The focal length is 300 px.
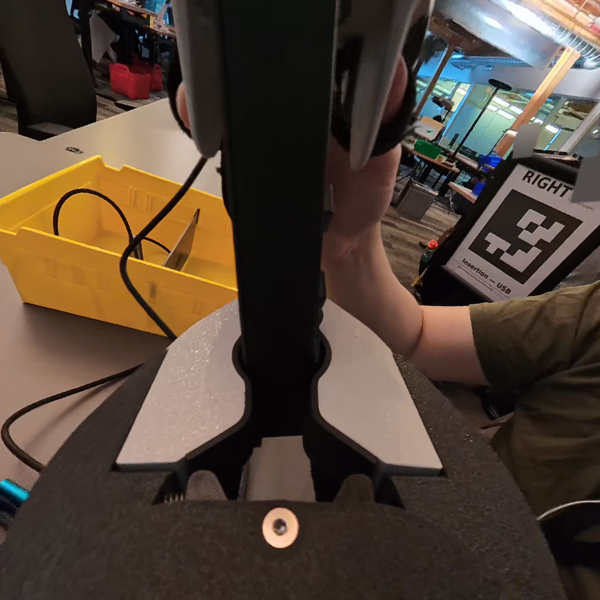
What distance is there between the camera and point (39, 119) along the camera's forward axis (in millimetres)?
954

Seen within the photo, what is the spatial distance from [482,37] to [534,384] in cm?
708.1

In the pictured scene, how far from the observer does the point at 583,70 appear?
5497 millimetres

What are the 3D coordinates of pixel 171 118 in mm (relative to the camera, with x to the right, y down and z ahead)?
(-516, -719, 1209)

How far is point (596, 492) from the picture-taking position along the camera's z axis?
10.62 inches

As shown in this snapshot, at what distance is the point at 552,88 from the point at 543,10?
46.31 inches

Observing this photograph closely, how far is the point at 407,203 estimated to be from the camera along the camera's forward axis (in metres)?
4.384

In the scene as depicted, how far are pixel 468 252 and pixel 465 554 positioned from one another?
85.5 centimetres

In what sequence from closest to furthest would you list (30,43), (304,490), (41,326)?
(304,490), (41,326), (30,43)

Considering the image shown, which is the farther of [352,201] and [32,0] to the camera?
[32,0]

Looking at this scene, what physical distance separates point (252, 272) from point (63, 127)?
120.2 centimetres

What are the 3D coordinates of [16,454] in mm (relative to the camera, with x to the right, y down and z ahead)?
(-202, 110, 194)

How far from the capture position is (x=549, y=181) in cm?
64.6

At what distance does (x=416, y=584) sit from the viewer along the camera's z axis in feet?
0.137

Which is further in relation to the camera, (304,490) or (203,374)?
(304,490)

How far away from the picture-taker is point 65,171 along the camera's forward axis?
0.337 meters

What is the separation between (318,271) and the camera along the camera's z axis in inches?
3.02

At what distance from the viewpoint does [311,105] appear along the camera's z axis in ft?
0.201

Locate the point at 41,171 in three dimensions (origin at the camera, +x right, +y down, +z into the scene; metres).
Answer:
(-0.454, -0.222, 0.510)

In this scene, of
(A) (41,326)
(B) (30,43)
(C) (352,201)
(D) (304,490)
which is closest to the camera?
(C) (352,201)

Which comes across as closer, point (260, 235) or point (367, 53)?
point (260, 235)

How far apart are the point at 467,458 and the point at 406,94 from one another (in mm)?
127
